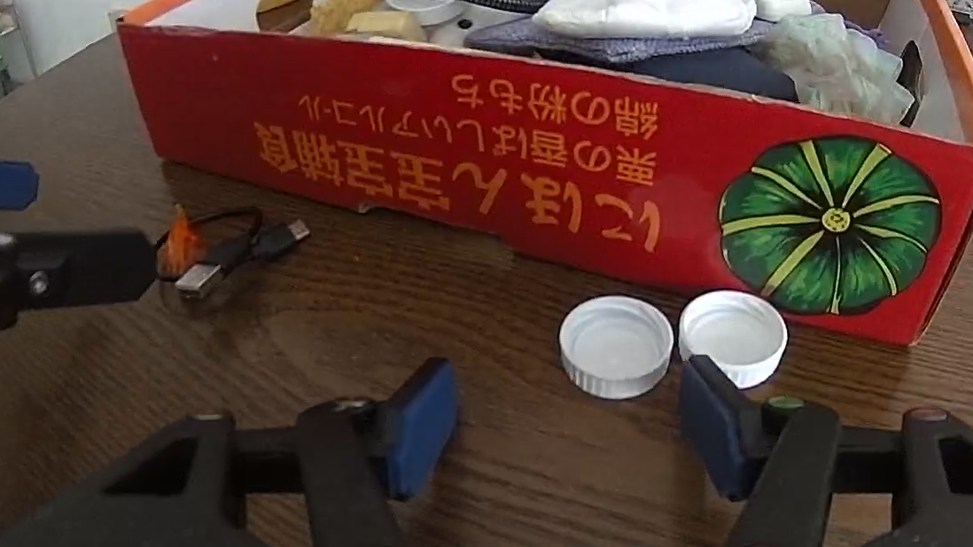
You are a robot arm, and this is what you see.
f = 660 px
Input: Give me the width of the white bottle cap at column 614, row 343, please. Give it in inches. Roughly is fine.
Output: 1
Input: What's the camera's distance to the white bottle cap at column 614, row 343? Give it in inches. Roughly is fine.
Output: 7
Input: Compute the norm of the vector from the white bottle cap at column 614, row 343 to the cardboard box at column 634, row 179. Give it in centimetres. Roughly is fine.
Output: 4
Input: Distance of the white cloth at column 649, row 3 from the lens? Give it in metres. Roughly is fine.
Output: 0.20
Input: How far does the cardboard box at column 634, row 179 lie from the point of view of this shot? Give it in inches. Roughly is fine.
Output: 7
